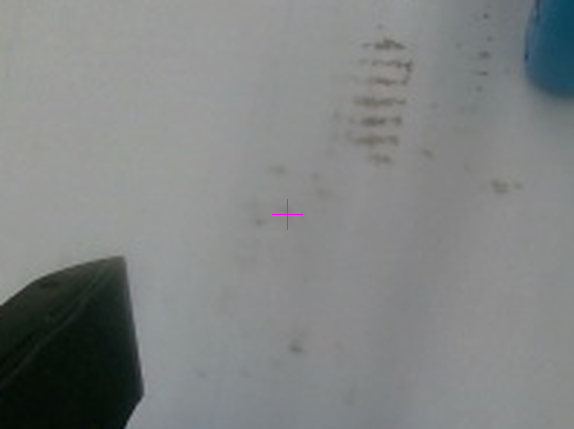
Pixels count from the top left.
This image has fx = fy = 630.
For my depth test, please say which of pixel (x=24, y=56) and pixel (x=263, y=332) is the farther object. pixel (x=24, y=56)
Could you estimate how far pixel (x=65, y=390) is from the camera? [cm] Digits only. 7.6
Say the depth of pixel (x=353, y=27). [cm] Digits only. 36.6
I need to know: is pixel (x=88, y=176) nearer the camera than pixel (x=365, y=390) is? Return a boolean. False
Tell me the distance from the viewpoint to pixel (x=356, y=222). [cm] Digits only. 35.0
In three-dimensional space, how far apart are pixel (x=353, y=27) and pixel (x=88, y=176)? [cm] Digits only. 18.4
